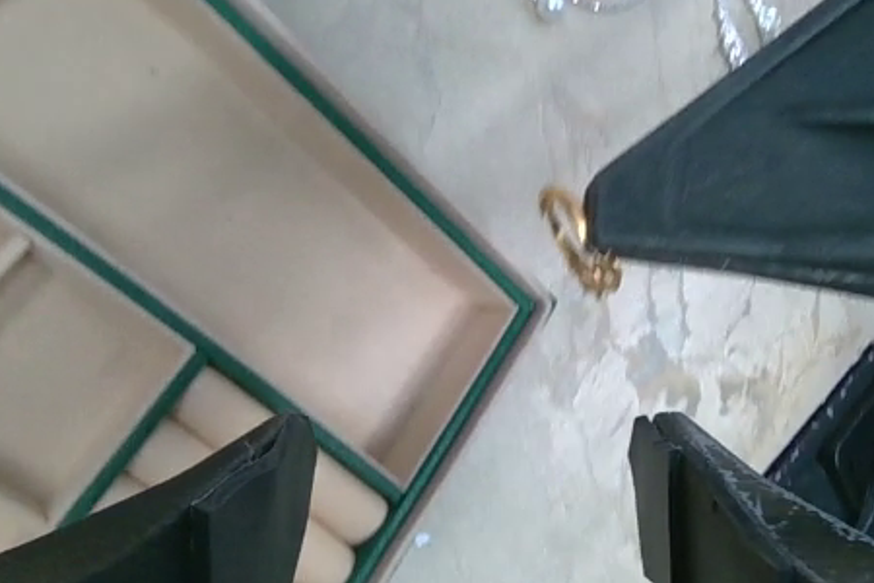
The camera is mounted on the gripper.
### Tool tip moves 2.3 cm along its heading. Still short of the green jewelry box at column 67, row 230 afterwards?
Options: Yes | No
Yes

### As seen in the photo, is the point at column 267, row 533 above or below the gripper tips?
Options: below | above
below

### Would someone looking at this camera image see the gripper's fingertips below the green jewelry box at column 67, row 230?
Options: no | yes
yes

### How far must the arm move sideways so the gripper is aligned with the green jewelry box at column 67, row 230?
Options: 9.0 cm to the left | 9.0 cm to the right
9.0 cm to the left

